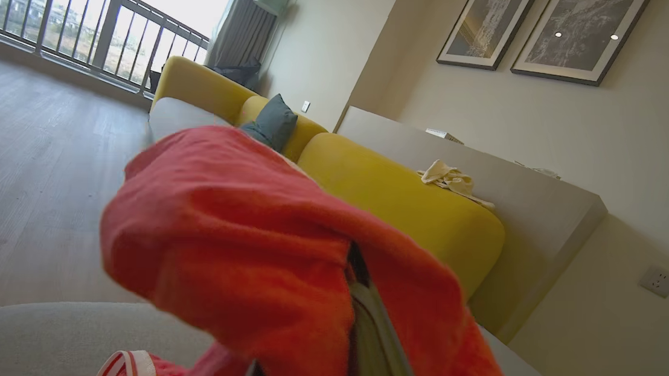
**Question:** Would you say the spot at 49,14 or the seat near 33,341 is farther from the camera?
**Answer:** Measured from the camera, the farther of the spot at 49,14 and the seat near 33,341 is the spot at 49,14.

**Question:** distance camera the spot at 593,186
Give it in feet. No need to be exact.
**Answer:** The camera depth at the spot at 593,186 is 4ft.

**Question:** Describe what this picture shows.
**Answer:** A gripper holds up a piece of red cloth in a room with a yellow and grey sofa, framed pictures on the wall and a railing outside a window.

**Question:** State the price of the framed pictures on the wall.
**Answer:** Can't tell from the photo

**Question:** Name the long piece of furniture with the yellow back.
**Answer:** A sofa

